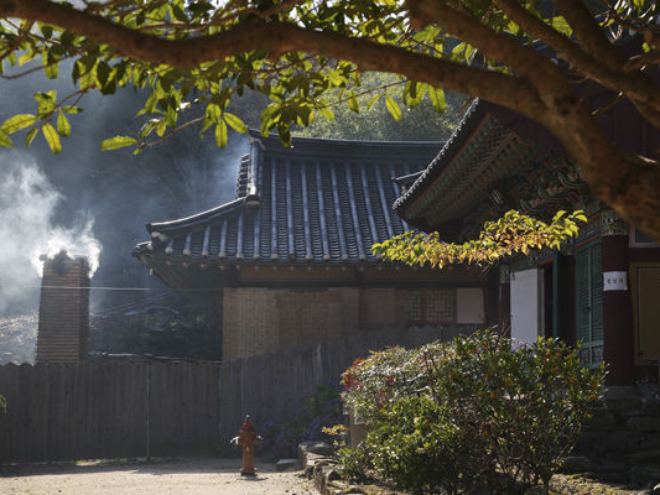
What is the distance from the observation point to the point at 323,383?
15.4m

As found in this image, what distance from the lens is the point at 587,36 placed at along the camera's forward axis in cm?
317

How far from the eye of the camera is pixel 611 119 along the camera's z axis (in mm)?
7608

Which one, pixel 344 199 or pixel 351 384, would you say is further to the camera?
pixel 344 199

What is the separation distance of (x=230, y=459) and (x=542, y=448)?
997 centimetres

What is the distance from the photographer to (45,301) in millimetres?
19355

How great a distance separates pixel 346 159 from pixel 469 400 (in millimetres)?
15616

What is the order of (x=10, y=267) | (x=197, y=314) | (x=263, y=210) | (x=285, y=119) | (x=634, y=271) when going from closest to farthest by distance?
(x=285, y=119) < (x=634, y=271) < (x=263, y=210) < (x=197, y=314) < (x=10, y=267)

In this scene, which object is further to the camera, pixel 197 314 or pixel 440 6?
pixel 197 314

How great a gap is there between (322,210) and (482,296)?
13.6ft

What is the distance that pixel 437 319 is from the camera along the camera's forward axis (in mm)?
17372

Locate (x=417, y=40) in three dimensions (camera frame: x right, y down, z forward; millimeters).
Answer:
(478, -1129, 4467)

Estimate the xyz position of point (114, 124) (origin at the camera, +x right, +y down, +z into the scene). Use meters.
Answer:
(-9.76, -5.58, 37.14)

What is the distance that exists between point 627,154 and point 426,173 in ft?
29.9

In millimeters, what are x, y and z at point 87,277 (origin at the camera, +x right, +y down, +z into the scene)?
(-5966, 746, 20141)

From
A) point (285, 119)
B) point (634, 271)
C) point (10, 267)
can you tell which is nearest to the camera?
point (285, 119)

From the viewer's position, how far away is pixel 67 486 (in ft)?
36.0

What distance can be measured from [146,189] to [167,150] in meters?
2.08

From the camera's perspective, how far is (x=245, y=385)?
15.7 m

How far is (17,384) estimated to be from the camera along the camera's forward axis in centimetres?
1511

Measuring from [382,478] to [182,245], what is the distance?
10.0 metres

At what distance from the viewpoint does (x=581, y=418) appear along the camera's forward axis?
574 centimetres

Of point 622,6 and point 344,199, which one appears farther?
point 344,199
